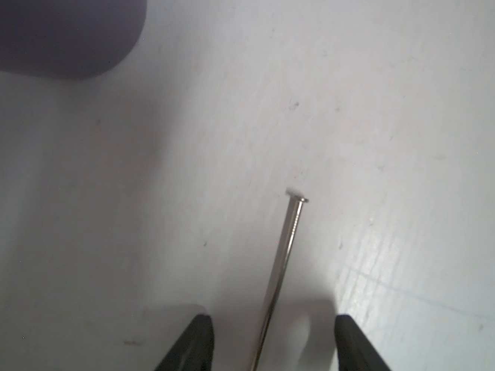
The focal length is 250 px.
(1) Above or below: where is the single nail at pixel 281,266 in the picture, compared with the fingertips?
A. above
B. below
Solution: A.
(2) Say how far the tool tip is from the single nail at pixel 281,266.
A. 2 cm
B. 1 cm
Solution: A.
